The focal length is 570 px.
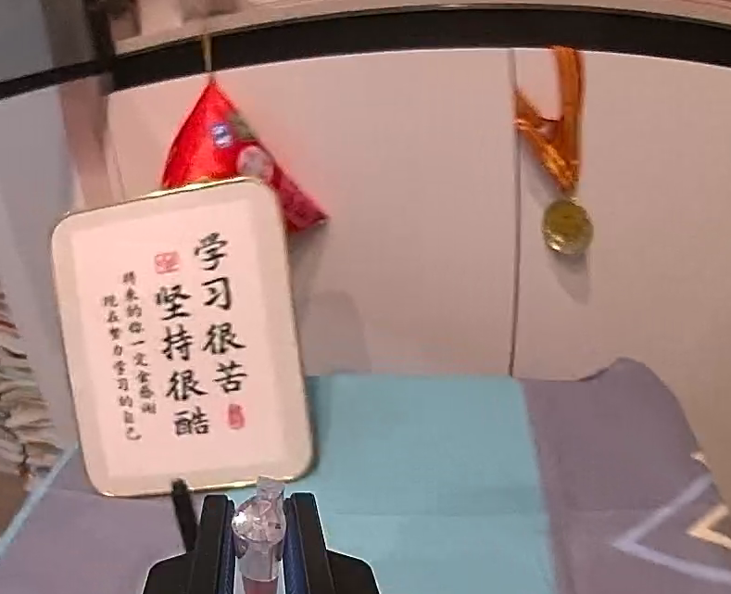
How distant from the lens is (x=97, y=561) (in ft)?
1.165

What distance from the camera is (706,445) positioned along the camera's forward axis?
2.309 ft

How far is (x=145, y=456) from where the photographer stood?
41.8 centimetres

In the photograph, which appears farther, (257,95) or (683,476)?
(257,95)

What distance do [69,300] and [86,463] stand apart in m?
0.136

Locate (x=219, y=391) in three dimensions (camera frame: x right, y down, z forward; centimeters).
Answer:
(-11.2, 7.3, 42.6)

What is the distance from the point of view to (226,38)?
2.094 ft

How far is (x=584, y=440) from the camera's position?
45.8 centimetres

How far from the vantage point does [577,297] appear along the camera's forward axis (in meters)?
0.669

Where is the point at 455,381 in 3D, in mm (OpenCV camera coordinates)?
(89, 80, 550)

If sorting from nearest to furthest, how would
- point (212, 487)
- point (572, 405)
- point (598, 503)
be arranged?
point (598, 503)
point (212, 487)
point (572, 405)

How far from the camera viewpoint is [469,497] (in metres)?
0.410

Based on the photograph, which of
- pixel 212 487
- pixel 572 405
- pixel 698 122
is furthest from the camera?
pixel 698 122

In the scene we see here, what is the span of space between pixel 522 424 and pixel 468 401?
0.192 ft

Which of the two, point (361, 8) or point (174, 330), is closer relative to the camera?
point (174, 330)

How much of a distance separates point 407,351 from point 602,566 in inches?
17.41

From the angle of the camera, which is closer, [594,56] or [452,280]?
[594,56]

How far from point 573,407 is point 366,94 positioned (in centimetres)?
39.3

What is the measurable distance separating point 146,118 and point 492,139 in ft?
1.402

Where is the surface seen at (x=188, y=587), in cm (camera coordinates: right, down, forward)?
(-2.7, 4.6, 7.9)

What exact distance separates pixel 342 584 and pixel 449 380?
1.564 feet

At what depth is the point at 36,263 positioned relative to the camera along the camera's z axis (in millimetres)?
742

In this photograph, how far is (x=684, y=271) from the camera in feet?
2.038
